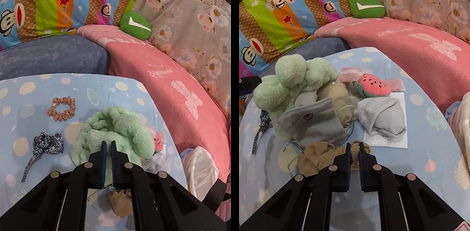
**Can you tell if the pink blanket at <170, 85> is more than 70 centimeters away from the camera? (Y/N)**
N

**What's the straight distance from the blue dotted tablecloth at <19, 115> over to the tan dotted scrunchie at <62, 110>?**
12.8 centimeters

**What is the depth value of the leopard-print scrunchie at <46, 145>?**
18.2 centimeters

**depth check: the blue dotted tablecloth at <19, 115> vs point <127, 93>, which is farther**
point <127, 93>

